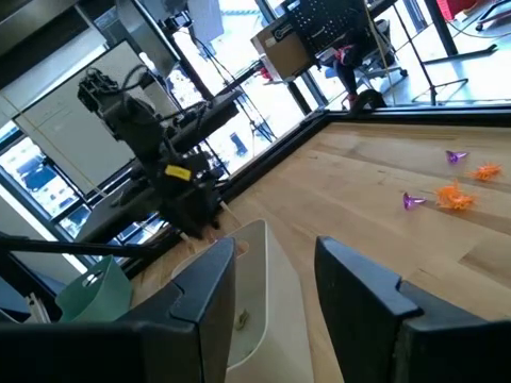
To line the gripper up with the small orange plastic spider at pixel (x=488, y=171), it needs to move 9.3 in right.
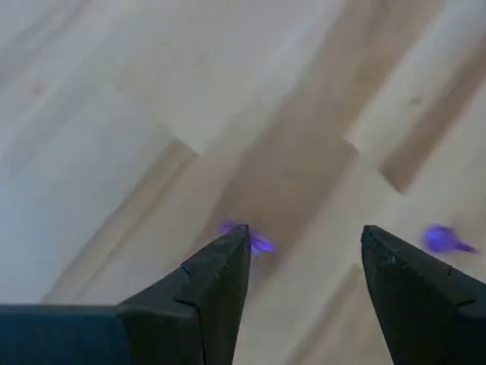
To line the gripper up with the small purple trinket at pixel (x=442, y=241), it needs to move 3.0 in right.
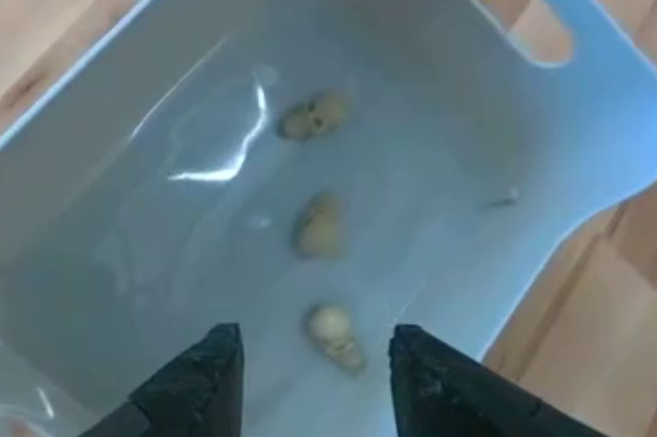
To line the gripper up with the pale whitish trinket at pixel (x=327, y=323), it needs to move 0.5 in right.
